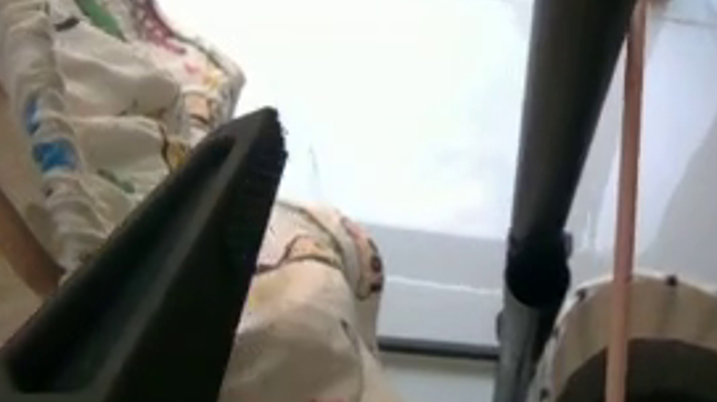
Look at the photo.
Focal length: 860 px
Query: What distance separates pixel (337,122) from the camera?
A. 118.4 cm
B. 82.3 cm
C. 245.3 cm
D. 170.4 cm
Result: A.
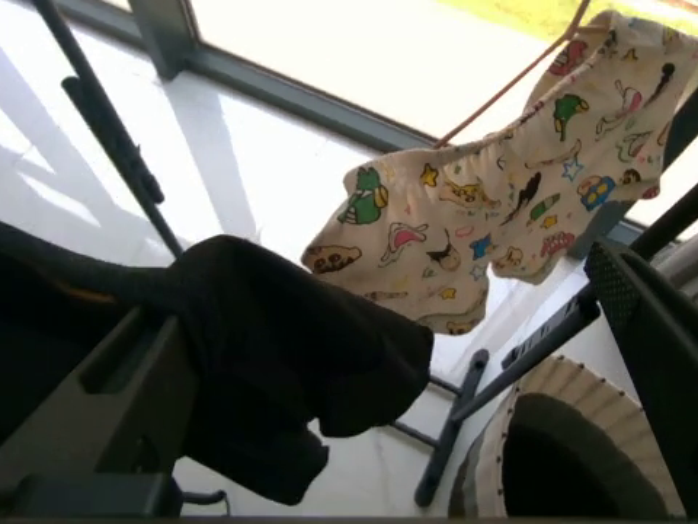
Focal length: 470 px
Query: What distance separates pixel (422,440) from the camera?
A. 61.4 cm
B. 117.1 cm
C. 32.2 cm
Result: B.
